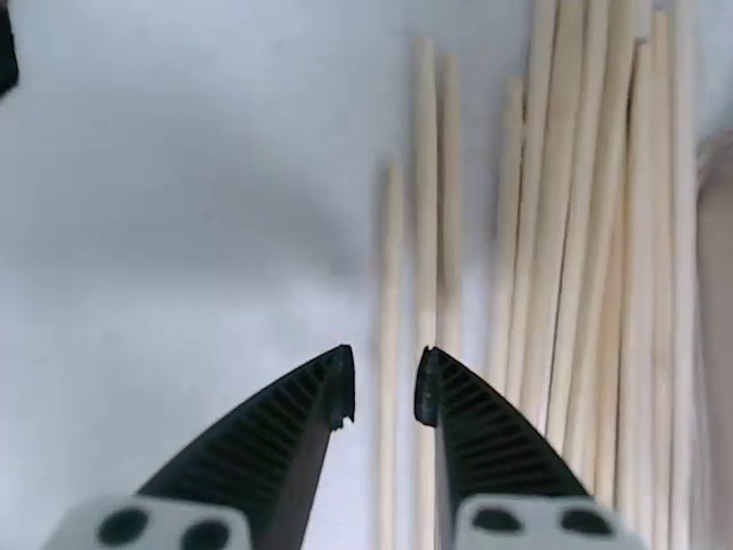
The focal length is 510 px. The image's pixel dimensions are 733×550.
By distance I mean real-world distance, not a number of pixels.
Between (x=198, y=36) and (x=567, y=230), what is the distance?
0.109m

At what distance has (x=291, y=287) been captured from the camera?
0.142 m

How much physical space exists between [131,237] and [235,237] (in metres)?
0.026

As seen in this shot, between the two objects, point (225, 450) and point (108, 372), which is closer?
point (225, 450)

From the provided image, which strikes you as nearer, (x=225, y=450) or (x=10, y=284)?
(x=225, y=450)

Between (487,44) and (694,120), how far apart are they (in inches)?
2.51

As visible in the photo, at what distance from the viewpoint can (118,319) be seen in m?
0.138

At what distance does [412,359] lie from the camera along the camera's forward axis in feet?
0.494

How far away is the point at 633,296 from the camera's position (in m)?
0.150

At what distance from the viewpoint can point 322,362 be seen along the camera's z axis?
12.2 centimetres

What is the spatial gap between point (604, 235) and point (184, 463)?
12.0 cm

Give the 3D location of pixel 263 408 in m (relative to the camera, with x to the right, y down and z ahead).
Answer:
(-0.023, 0.027, 0.103)

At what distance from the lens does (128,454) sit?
14.7cm

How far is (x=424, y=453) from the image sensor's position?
0.158m

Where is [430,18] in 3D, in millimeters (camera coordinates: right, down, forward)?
(13, -64, 130)

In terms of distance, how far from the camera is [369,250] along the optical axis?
5.59 inches

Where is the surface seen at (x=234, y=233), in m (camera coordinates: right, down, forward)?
(-0.038, -0.011, 0.136)

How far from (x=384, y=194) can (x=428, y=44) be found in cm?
3.9

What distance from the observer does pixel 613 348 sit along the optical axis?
0.154 meters

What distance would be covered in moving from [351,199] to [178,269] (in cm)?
4.9
